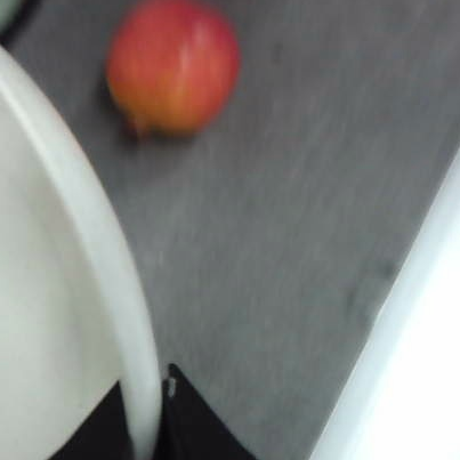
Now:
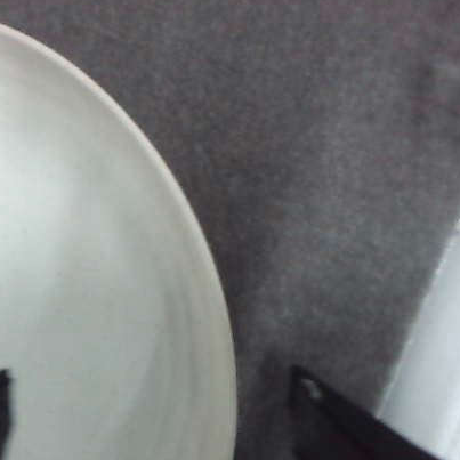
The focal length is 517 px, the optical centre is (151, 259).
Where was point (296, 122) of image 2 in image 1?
[298, 302]
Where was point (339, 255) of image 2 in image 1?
[310, 362]
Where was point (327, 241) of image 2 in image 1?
[305, 355]
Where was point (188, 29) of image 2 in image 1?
[258, 252]
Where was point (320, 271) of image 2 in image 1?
[301, 367]
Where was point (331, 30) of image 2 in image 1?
[317, 269]
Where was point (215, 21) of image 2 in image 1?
[269, 252]
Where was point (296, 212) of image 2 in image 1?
[294, 340]
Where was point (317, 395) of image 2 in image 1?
on the gripper
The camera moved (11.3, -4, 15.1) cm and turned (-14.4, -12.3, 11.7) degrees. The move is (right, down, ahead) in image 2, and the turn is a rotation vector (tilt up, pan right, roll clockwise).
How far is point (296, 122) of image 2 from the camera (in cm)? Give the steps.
Same point in image 1: (298, 302)
Lens distortion: small
With the camera's turn undone = (298, 302) rotated by (14.4, 12.3, -11.7) degrees = (424, 123)
Shift in x = 424 - 296 = 128 px
Pixels from centre = 424 - 151 = 273 px
Depth = (focal length * move right - pixels from centre * move ahead) / shift = (517 * 11.3 - 273 * 15.1) / 128 = (5842.1 - 4122.3) / 128 = 1719.8 / 128 = 13.4 cm
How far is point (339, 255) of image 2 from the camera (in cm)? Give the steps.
Same point in image 1: (310, 362)
Lens distortion: small
With the camera's turn undone = (310, 362) rotated by (14.4, 12.3, -11.7) degrees = (446, 185)
Shift in x = 446 - 339 = 107 px
Pixels from centre = 446 - 151 = 295 px
Depth = (focal length * move right - pixels from centre * move ahead) / shift = (517 * 11.3 - 295 * 15.1) / 107 = (5842.1 - 4454.5) / 107 = 1387.6 / 107 = 13.0 cm
